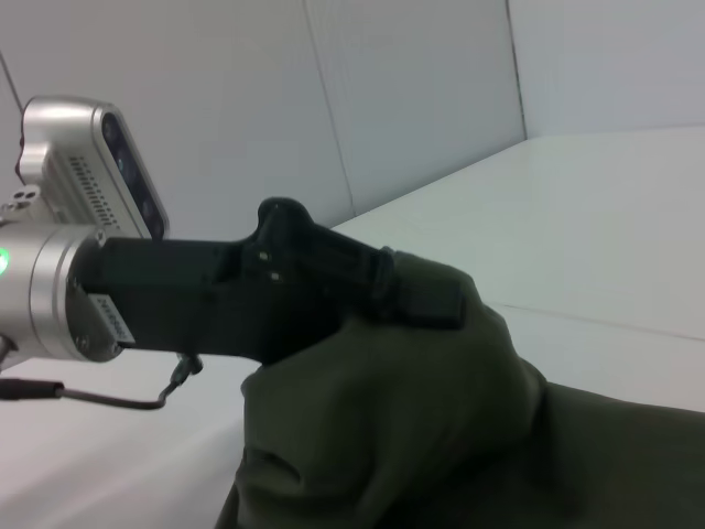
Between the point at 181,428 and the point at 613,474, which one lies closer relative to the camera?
the point at 613,474

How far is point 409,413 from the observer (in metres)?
0.292

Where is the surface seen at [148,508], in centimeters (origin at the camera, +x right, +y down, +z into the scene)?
(-12.6, 14.5, 40.2)

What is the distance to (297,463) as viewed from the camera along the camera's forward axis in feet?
0.898

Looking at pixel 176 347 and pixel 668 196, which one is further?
pixel 668 196

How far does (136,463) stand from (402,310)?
0.260m

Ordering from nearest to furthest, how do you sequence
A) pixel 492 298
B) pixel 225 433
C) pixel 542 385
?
pixel 542 385 → pixel 225 433 → pixel 492 298

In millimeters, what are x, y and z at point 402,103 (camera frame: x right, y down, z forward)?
(66, -249, 1019)

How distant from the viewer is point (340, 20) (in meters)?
0.932

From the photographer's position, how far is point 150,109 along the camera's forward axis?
2.582 feet

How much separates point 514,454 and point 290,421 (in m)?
0.139

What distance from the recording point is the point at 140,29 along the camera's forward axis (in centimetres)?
76.9

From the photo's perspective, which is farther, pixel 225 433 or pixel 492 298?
pixel 492 298

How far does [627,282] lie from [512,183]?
416 millimetres

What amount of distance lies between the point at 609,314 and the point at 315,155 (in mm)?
545

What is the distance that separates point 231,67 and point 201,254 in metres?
0.600

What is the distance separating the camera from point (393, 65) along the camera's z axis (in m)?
0.999

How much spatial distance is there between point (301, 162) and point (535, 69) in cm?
46.1

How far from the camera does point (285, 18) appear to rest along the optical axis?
34.66 inches

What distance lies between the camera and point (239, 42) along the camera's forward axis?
845 mm

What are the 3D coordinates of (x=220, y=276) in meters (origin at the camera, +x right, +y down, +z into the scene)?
(-0.061, 0.004, 0.294)

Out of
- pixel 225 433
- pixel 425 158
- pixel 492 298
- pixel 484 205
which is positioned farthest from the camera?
pixel 425 158

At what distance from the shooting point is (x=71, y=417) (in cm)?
56.1
